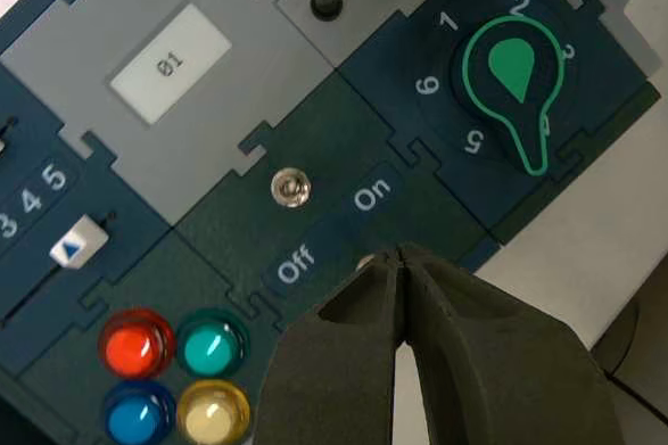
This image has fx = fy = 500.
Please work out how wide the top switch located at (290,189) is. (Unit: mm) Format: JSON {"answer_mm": 17}
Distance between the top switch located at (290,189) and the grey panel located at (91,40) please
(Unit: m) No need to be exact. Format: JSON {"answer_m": 0.10}
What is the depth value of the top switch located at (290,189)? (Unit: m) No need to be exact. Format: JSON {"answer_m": 0.22}
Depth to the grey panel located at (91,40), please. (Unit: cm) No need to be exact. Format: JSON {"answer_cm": 21}
